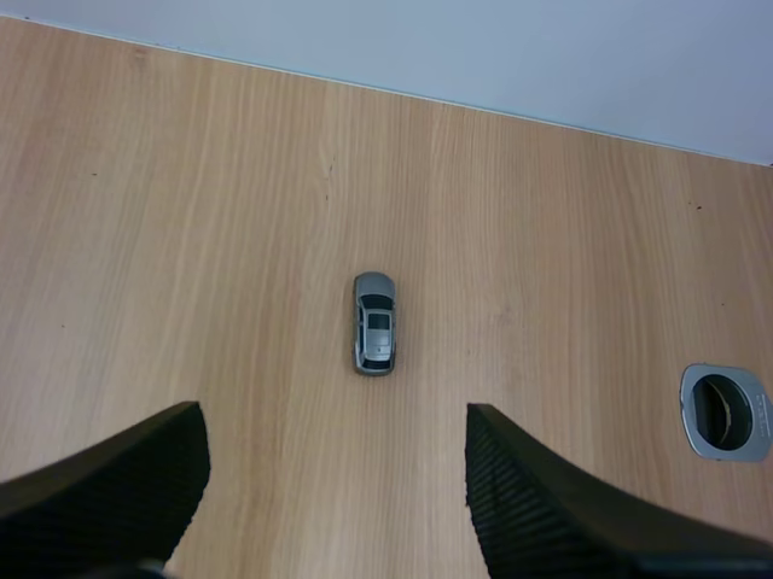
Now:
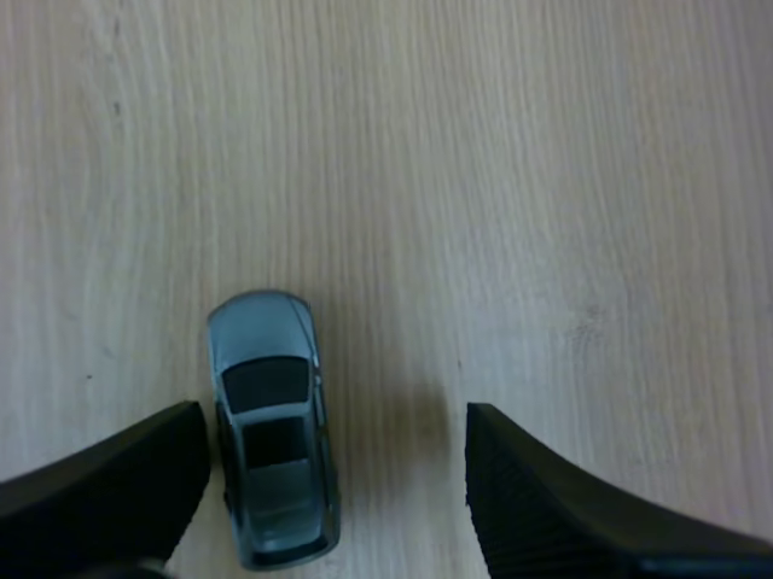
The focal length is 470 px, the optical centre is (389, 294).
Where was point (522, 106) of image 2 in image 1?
[486, 221]
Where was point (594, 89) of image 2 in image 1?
[518, 219]
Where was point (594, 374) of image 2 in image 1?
[505, 336]
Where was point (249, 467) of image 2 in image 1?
[367, 328]
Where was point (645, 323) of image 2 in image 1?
[530, 319]
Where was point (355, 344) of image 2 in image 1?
[406, 303]
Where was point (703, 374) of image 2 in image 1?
[555, 346]
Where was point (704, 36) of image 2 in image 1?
[569, 205]
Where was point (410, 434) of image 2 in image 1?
[423, 344]
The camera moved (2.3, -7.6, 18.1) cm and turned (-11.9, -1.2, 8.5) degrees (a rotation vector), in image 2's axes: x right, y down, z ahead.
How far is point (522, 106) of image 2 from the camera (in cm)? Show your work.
In image 1: (486, 221)
Lens distortion: small
Corrected for the turn = (486, 221) rotated by (11.9, 1.2, -8.5) degrees = (482, 100)
Shift in x = 482 - 522 = -40 px
Pixels from centre = 482 - 389 = 93 px
Depth = (focal length * move right - pixels from centre * move ahead) / shift = (470 * 2.3 - 93 * 18.1) / (-40) = (1081 - 1683.3) / (-40) = -602.3 / (-40) = 15.1 cm
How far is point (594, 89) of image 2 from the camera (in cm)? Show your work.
In image 1: (518, 219)
Lens distortion: small
Corrected for the turn = (518, 219) rotated by (11.9, 1.2, -8.5) degrees = (516, 93)
Shift in x = 516 - 594 = -78 px
Pixels from centre = 516 - 389 = 127 px
Depth = (focal length * move right - pixels from centre * move ahead) / shift = (470 * 2.3 - 127 * 18.1) / (-78) = (1081 - 2298.7) / (-78) = -1217.7 / (-78) = 15.6 cm
